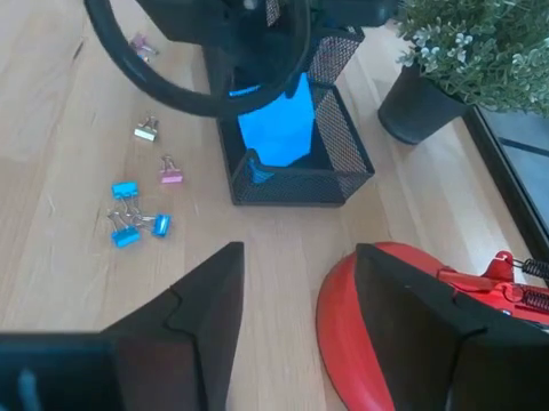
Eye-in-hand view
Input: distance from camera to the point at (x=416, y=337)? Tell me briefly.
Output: Close to 0.072 meters.
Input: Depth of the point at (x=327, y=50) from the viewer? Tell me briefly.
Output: Depth: 0.318 meters.
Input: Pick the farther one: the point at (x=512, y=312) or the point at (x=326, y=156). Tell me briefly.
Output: I think the point at (x=326, y=156).
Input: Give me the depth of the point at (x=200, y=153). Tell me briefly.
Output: 0.308 meters.
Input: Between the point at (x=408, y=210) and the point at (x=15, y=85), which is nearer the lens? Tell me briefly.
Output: The point at (x=15, y=85) is in front.
